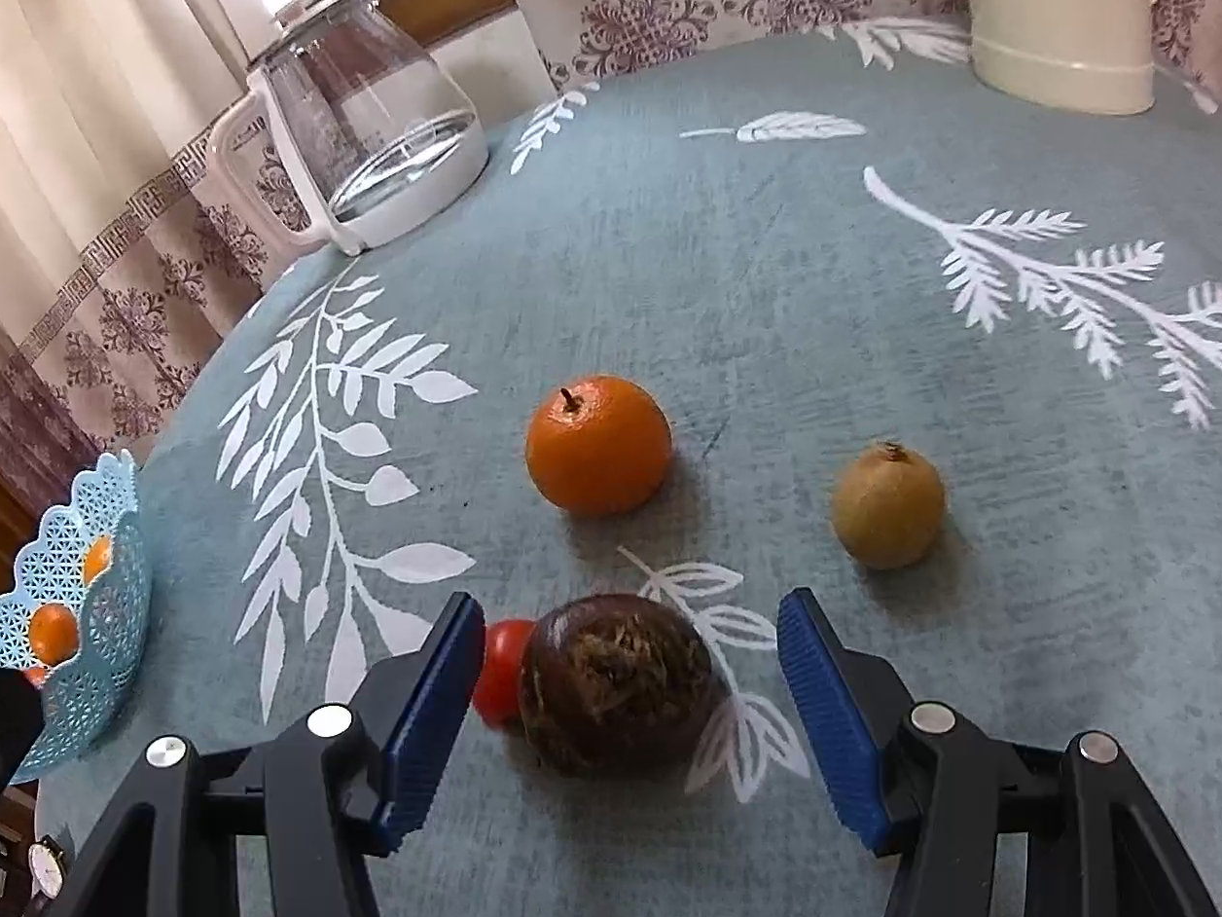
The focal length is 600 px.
<question>If the photo were a map with north at the top, would the orange at (600,444) be south of the small red tomato at (503,638)?</question>
<answer>No.</answer>
<question>If detections are sorted by top-left-origin y in ascending order, which comes first, the small red tomato at (503,638) or the orange at (600,444)?</question>
<answer>The orange.</answer>
